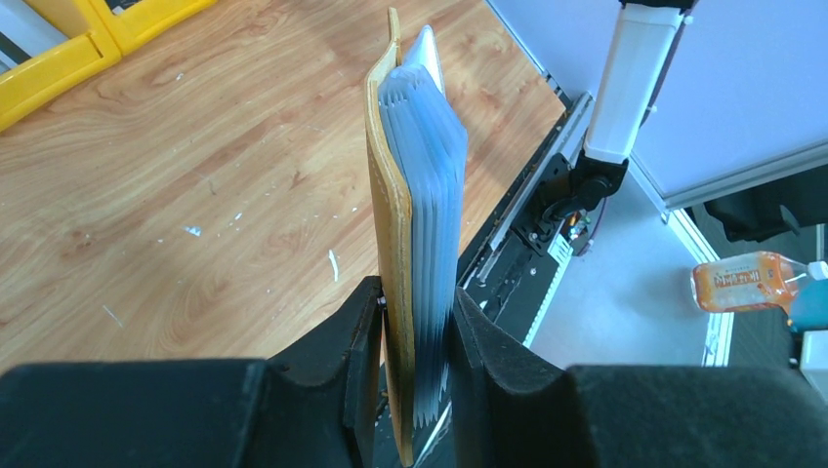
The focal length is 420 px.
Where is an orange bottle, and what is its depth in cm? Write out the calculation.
Location: (751, 282)
Opposite edges: (759, 252), (759, 308)
Size in the image = 308 - 252 = 56 px
True size ~ 10.3 cm
Depth = focal length * true size / size in the image = 420 * 10.3 / 56 = 77.2 cm
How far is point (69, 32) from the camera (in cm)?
35.2
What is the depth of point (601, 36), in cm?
76.2
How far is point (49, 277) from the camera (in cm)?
32.0
